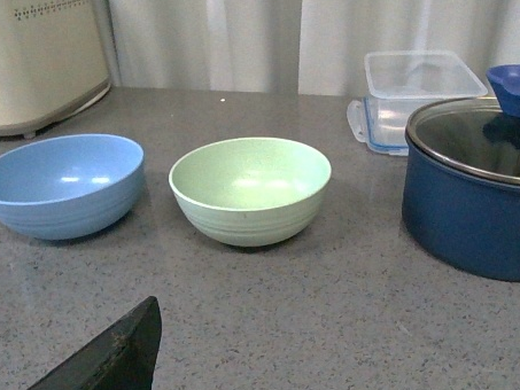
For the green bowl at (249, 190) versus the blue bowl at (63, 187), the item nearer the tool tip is the green bowl.
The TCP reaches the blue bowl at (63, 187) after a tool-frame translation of 23.7 cm left, 13.1 cm down and 30.8 cm forward.
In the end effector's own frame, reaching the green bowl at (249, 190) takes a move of 5.9 cm left, 13.4 cm down and 30.8 cm forward.
